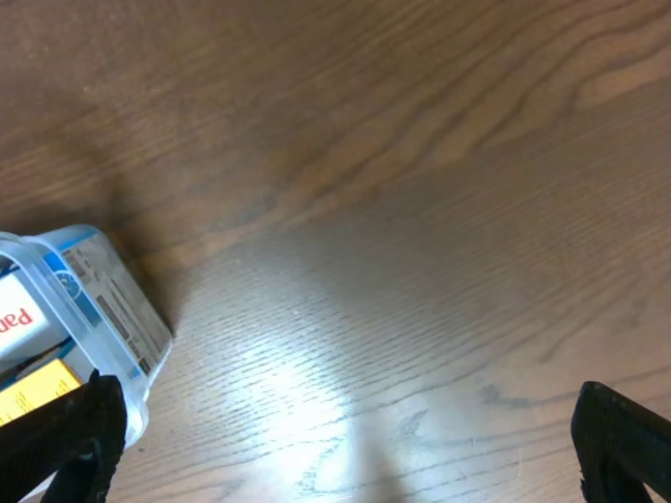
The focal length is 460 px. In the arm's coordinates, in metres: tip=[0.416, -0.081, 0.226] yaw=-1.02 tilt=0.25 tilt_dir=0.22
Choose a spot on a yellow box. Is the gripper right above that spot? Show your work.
Yellow box: pixel (52, 382)
Spot straight below the gripper: (323, 233)
Gap right in the image ≈ -0.151 m
Gap up in the image ≈ -0.068 m
Image right, in the arm's axes = (cos(yaw), sin(yaw)) = (cos(-1.02), sin(-1.02)) = (0.523, -0.852)
Image up, in the arm's axes = (-sin(yaw), cos(yaw)) = (0.852, 0.523)
Move = gap right * image right + gap up * image up = -0.151 * (0.523, -0.852) + (-0.068) * (0.852, 0.523) = (-0.137, 0.093) m
Goal = tip + move = (0.416, -0.081) + (-0.137, 0.093) = (0.279, 0.012) m
Length of the move = sqrt((-0.137)^2 + 0.093^2) = 0.166 m
Lined up (within 0.02 m)? 0.166 >= 0.02, so no
